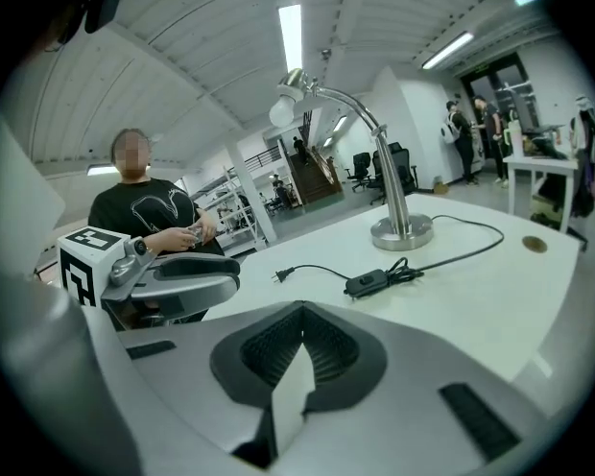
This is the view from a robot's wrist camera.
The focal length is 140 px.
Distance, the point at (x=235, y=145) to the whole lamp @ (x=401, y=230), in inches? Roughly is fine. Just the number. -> 157
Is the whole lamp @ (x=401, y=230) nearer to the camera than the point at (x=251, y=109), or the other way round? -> whole lamp @ (x=401, y=230)
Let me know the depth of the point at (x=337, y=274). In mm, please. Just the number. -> 299
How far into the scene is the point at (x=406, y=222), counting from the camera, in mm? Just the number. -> 279
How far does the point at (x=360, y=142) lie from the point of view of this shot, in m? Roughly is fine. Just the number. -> 4.06
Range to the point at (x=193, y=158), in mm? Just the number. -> 3111
